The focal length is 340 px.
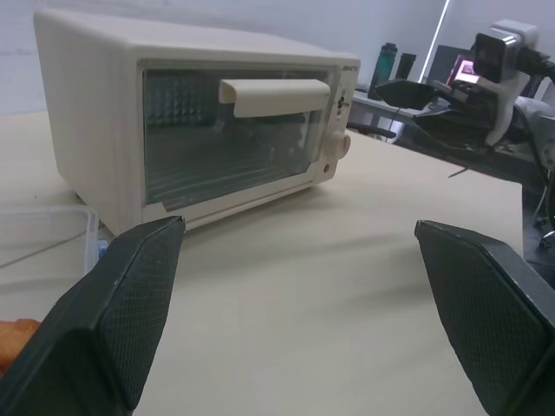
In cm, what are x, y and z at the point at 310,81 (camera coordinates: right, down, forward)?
(3.3, -13.2, 35.1)

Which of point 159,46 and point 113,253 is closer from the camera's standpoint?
point 113,253

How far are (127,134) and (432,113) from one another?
304mm

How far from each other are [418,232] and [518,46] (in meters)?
0.302

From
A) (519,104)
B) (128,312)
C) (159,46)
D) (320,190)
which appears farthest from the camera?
(320,190)

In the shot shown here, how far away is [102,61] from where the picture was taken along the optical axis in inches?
9.16

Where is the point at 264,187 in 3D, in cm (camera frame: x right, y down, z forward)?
(-1.6, -2.5, 38.9)

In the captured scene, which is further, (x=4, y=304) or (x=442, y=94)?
(x=442, y=94)

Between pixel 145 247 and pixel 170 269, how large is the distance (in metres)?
0.016

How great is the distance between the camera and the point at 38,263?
11.11 inches

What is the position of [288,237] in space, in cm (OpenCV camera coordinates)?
(1.1, 3.0, 37.5)

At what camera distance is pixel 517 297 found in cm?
6.2

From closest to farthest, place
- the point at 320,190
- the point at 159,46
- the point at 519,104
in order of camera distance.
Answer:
the point at 159,46
the point at 519,104
the point at 320,190

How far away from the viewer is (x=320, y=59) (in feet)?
1.166

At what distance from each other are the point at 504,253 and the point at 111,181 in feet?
0.914

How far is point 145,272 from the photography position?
0.072 meters

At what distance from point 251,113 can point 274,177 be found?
0.113 m

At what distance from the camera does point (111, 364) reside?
0.199ft

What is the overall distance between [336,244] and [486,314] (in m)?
0.306

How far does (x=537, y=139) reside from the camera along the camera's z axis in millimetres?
339

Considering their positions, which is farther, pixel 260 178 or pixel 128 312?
pixel 260 178

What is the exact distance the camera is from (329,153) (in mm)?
449

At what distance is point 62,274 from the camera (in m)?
0.275
